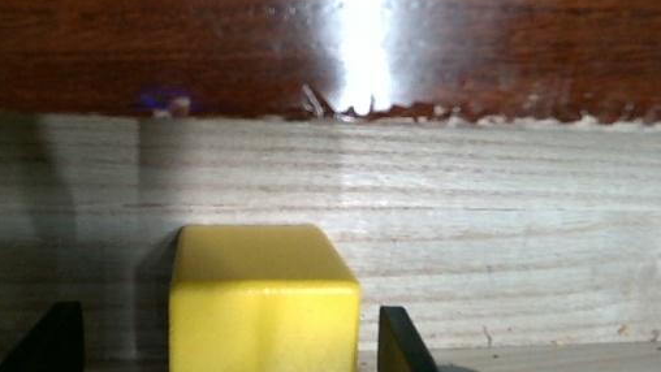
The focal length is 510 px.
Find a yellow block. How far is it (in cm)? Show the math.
Position in the image: (263, 295)
Opposite edges: (171, 335), (357, 335)
Apparent span = 357 - 171 = 186 px
Real span ≈ 4.7 cm
Distance from the camera = focal length · real span / apparent span = 510 · 4.7 / 186 = 12.9 cm
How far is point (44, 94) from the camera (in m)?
0.08
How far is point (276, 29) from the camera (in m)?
0.08
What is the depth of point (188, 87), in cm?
7.8
